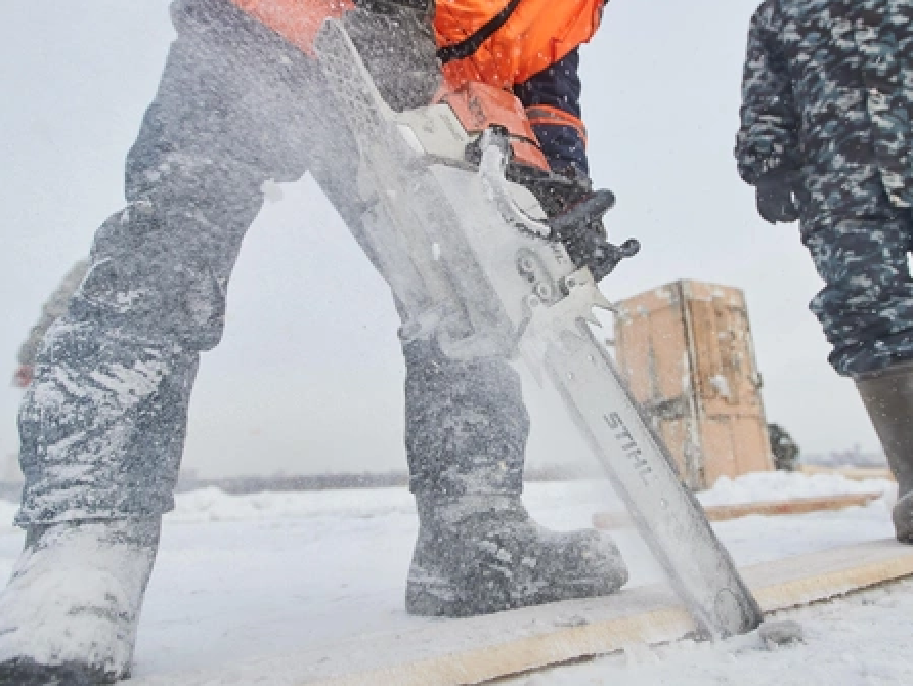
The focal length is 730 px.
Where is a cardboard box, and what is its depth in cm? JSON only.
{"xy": [697, 377], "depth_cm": 408.9}
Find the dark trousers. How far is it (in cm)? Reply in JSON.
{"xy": [185, 291], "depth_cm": 110.5}
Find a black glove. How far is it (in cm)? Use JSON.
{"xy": [396, 27], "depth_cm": 112.2}
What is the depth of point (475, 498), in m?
1.24
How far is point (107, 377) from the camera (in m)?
1.01
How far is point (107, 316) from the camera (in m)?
1.04
